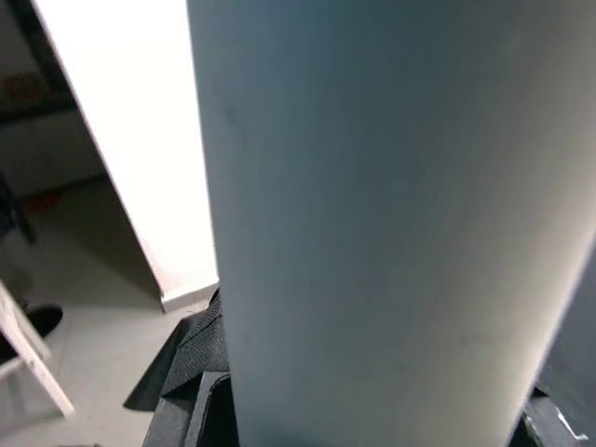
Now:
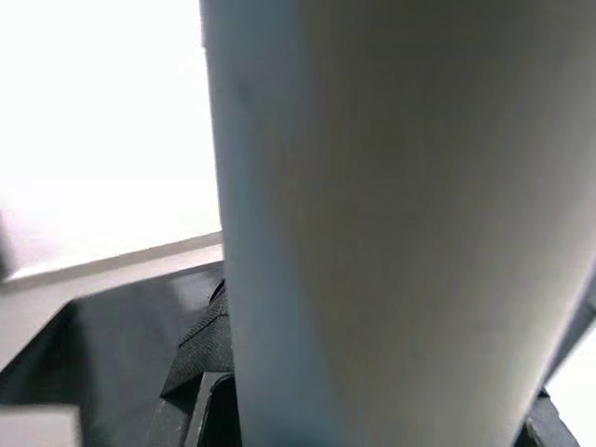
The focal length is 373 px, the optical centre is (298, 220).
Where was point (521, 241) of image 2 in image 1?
[283, 312]
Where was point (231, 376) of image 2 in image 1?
on the gripper
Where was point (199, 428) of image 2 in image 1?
on the gripper
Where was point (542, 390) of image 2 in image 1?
on the gripper
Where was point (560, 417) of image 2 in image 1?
on the gripper
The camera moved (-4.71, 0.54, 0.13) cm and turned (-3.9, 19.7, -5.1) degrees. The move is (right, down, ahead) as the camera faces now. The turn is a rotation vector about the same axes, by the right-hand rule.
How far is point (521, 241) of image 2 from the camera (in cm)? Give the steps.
Match in image 1: (283, 312)
Lens distortion: small
Without the rotation = (283, 312) rotated by (3.9, -19.7, 5.1) degrees = (141, 284)
Parallax in x = 141 − 521 = -380 px
Pixels from centre = 141 − 298 = -157 px
Depth = (focal length × move right − pixels from centre × move ahead) / parallax = (373 × (-4.71) − (-157) × 0.13) / (-380) = (-1756.83 − (-20.41)) / (-380) = -1736.42 / (-380) = 4.6 cm
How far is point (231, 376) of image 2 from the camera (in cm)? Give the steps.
Match in image 1: it moves with the camera, so can't triangulate
Depth ≈ 6.6 cm
